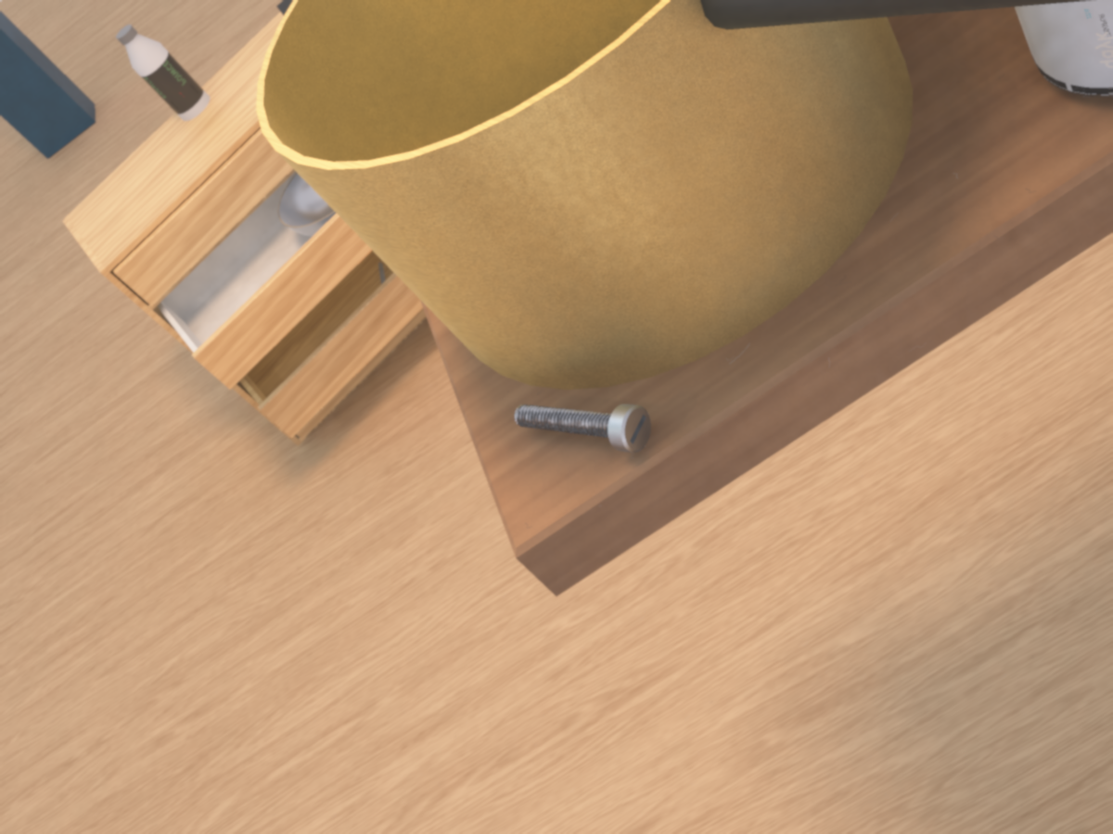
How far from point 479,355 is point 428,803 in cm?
124.6

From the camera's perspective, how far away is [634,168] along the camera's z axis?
37.7 cm

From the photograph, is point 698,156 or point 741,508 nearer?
point 698,156

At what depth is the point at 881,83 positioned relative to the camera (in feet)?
1.399

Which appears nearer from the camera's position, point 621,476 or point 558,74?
point 621,476

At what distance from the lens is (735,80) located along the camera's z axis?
375 mm

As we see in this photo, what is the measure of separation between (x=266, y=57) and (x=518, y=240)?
0.139 meters

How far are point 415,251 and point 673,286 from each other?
0.270 ft

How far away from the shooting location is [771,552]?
5.152 ft

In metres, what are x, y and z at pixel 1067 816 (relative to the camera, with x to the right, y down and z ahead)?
(0.471, 0.369, 1.220)

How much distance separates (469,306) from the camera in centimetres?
43.6

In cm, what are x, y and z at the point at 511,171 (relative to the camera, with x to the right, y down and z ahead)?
(-1.3, -6.9, 37.4)

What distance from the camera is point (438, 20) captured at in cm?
53.0

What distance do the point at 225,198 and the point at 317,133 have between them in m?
1.536

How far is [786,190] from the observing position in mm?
403

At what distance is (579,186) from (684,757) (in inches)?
46.64

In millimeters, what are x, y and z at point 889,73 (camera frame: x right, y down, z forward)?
(109, -112, 433)

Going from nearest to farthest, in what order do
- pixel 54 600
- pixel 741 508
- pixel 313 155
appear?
1. pixel 313 155
2. pixel 741 508
3. pixel 54 600

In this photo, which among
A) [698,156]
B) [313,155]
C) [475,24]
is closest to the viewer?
[698,156]

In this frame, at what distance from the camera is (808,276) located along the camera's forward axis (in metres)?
0.426

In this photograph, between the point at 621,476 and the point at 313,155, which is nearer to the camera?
the point at 621,476

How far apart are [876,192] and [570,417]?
0.124 meters

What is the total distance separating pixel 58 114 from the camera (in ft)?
11.568
